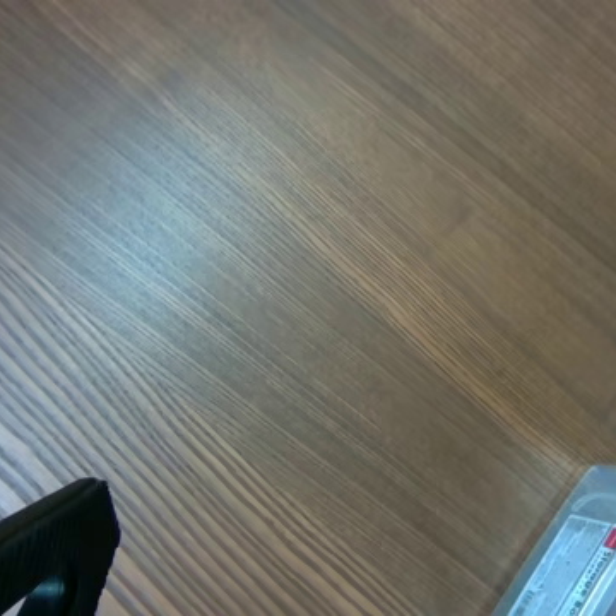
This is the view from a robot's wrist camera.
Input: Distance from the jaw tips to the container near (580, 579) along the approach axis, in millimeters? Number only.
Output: 121
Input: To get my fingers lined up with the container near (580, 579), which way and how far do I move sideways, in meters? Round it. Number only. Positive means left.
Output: -0.10
